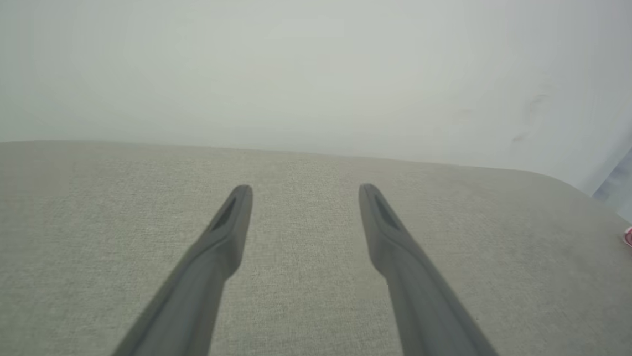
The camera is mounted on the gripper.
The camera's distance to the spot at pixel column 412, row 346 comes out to 6.1 centimetres.
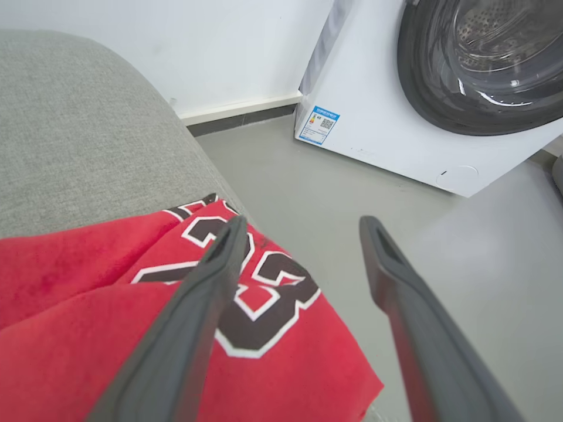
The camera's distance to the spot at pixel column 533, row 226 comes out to 88.5 centimetres.
